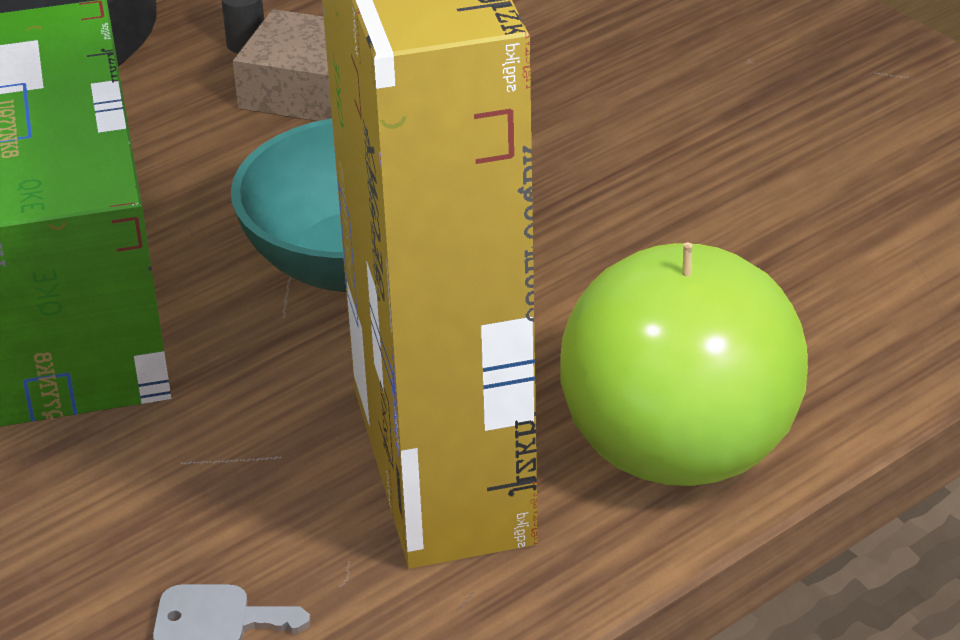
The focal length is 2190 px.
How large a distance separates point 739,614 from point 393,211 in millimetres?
178

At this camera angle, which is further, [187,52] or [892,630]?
[892,630]

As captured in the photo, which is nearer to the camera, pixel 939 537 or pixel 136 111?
pixel 136 111

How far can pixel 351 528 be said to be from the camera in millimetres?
641

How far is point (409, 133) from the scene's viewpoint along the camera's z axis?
53.6 centimetres

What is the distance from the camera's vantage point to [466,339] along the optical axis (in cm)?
58.0

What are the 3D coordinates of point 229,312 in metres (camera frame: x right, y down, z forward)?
(-0.083, -0.002, 0.723)

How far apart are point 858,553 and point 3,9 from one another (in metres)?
0.971

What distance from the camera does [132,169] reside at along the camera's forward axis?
25.81 inches

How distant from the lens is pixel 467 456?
60.5cm

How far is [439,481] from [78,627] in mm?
109

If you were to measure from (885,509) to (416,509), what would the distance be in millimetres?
154

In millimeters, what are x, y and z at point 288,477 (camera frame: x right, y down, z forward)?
(-58, 47, 659)

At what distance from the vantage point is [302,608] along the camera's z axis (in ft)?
2.009

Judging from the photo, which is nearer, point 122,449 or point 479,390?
point 479,390

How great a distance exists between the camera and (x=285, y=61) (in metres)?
0.803

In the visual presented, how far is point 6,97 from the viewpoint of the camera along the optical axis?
68.9 centimetres
